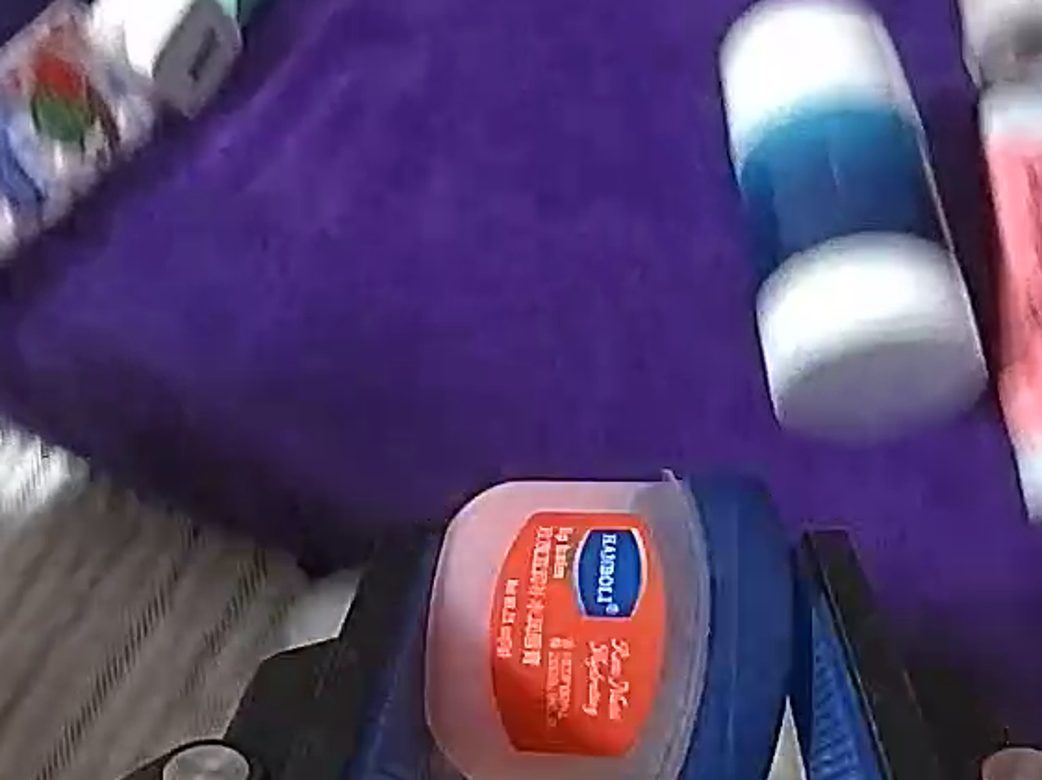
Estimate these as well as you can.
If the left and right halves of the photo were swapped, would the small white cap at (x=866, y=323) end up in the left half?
yes

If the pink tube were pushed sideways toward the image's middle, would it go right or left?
left

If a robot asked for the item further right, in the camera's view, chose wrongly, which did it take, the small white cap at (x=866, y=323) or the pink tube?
the small white cap

